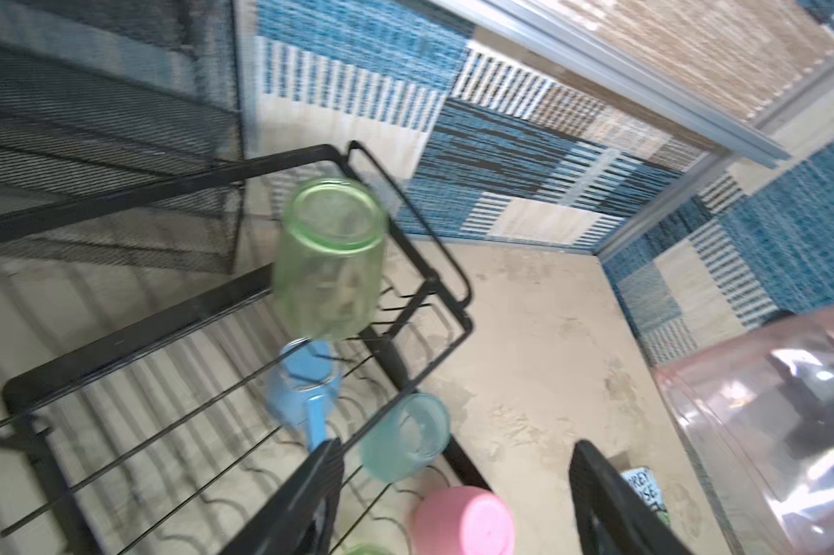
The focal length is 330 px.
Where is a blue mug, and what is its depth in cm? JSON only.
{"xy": [303, 382], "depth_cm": 30.1}
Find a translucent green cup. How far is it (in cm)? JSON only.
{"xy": [327, 272], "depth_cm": 21.2}
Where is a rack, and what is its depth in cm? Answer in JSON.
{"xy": [148, 450], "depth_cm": 31.6}
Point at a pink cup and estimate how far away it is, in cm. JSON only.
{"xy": [463, 527], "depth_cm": 30.4}
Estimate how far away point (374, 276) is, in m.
0.238
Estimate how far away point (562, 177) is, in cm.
61.5
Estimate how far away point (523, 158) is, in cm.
55.5
